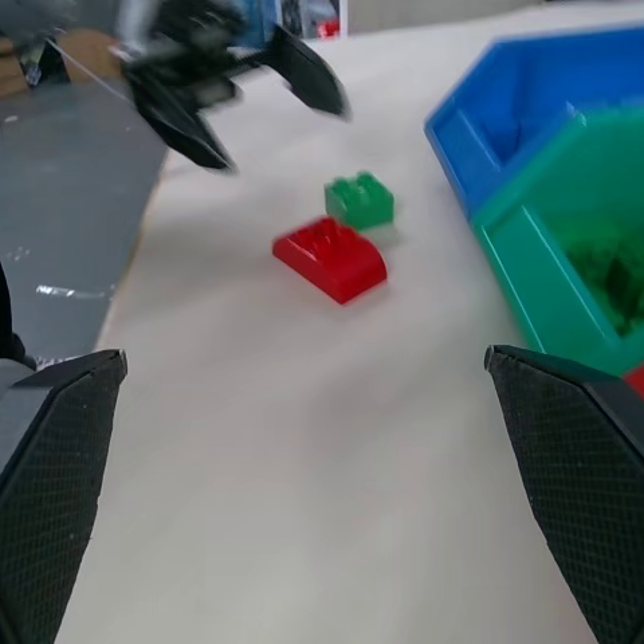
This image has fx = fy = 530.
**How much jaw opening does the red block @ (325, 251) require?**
Best guess: 3.7 cm.

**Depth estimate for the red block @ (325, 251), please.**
I'd estimate 27.9 cm.

